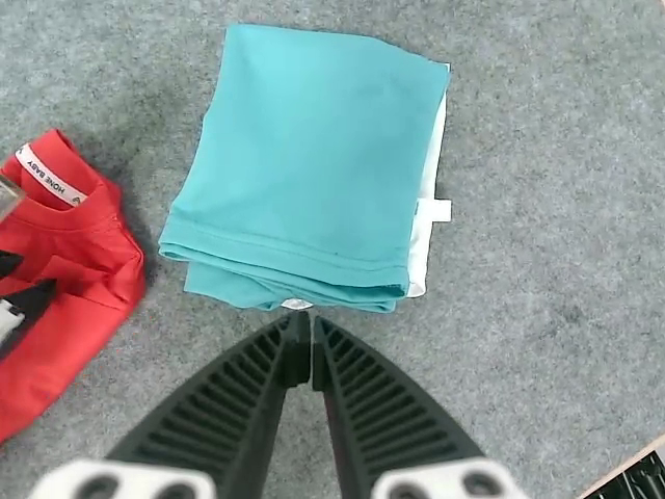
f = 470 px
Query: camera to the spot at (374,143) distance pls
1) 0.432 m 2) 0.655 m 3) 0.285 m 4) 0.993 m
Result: 3) 0.285 m
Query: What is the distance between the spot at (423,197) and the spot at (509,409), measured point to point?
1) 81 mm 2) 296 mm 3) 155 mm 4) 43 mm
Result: 3) 155 mm
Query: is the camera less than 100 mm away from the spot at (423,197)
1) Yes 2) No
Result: 2) No
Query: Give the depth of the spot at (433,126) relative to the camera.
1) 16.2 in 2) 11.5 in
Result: 2) 11.5 in
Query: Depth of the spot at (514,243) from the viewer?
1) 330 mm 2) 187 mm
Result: 1) 330 mm
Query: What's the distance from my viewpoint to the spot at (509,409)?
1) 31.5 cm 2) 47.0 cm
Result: 1) 31.5 cm
